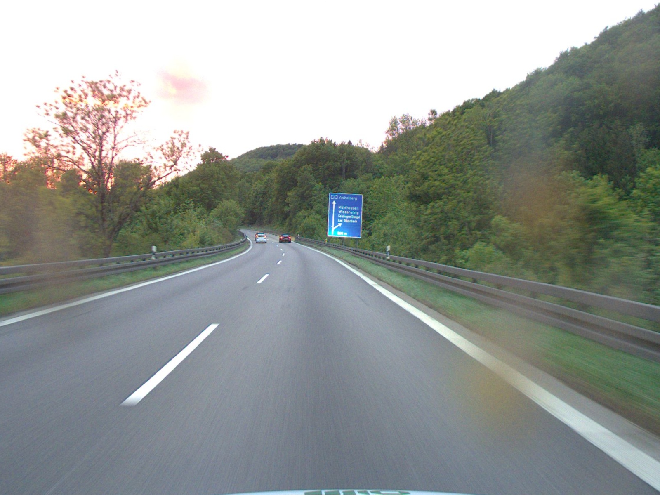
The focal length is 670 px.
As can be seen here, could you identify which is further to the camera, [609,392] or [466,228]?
[466,228]

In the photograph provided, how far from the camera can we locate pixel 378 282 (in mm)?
24482

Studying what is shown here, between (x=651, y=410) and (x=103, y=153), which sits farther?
(x=103, y=153)

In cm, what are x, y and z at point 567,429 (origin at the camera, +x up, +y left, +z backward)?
(-148, -202, -570)

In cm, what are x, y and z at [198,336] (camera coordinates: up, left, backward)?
(-139, 215, -1086)

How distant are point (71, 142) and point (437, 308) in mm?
42029

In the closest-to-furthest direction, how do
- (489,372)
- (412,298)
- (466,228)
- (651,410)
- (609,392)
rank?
(651,410), (609,392), (489,372), (412,298), (466,228)

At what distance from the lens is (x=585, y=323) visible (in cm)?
892

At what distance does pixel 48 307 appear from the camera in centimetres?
1602

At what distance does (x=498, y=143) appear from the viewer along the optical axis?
43.3 meters

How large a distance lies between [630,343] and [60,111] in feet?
154

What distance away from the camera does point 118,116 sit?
53112 millimetres

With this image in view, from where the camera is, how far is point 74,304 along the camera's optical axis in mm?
16717

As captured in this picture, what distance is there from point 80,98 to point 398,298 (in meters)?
37.8

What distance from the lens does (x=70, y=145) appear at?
46.3 metres

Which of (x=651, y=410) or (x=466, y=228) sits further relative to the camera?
(x=466, y=228)

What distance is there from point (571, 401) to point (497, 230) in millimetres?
36254

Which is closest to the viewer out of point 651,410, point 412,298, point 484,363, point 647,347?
point 651,410

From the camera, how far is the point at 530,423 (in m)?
5.81

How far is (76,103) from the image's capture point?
49.8 metres

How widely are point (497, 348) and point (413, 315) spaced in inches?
165

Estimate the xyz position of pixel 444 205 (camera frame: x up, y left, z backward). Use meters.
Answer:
(2.48, -7.04, -41.19)

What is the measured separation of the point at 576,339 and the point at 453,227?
3354 cm
